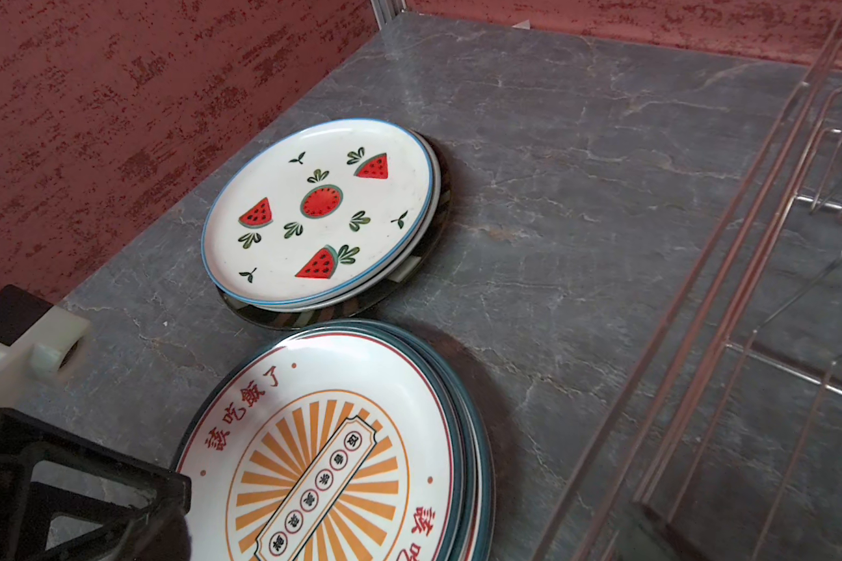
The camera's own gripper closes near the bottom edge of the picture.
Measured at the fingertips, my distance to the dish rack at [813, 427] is 24.5 cm.
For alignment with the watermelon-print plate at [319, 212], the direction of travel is left.
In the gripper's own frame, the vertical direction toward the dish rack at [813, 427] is down.
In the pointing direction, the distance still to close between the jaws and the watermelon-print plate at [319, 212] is 30.9 cm.
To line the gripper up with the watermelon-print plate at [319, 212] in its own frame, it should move 6.3 cm left and 3.2 cm down.
